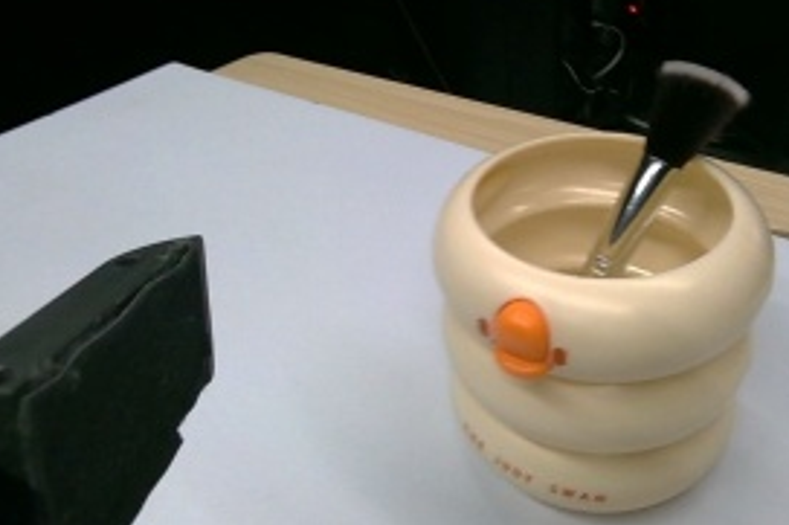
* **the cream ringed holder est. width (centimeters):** 9.5
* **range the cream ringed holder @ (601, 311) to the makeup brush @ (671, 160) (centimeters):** 6.8
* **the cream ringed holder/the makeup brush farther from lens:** makeup brush
